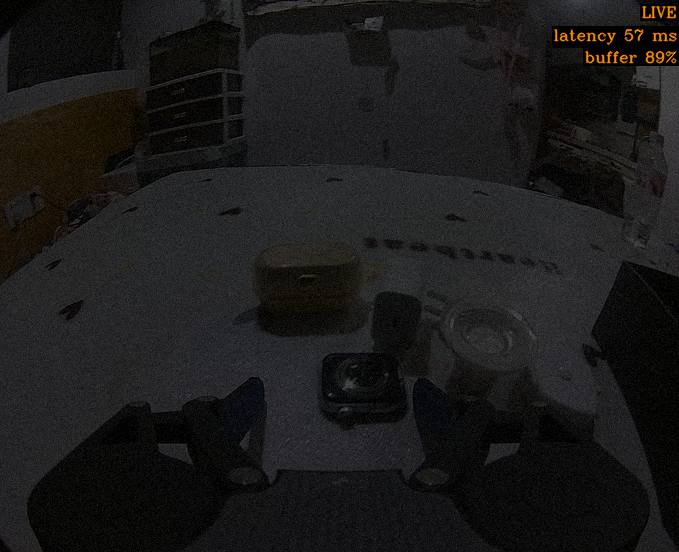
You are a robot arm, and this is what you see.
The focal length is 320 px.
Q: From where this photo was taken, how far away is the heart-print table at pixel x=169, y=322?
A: 207 mm
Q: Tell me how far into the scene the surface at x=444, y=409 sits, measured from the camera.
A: 102 mm
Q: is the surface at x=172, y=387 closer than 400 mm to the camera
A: Yes
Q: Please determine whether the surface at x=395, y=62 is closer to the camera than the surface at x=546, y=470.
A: No
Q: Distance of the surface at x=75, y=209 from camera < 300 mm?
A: No
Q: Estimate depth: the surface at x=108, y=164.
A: 917 mm
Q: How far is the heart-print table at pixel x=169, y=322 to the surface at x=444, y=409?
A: 192 mm
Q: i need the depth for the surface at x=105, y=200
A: 826 mm
